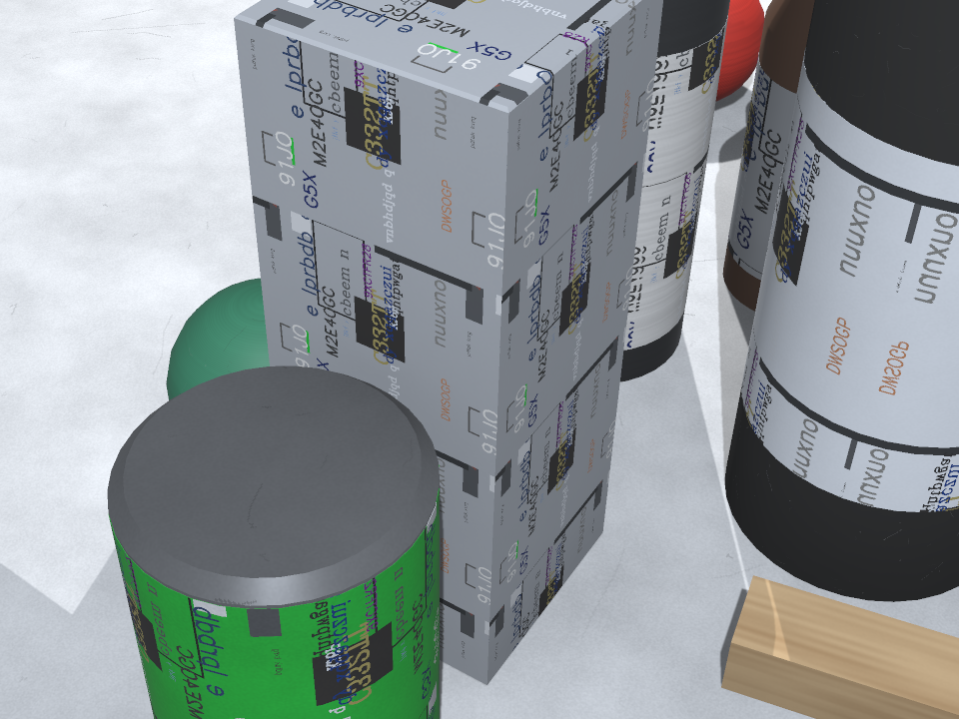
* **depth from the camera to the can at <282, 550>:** 300 mm
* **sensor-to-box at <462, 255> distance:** 313 mm
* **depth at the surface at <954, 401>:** 379 mm
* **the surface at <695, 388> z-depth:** 504 mm
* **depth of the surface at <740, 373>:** 510 mm
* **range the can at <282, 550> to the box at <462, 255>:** 74 mm
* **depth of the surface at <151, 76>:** 657 mm
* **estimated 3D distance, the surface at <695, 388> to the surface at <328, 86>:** 236 mm
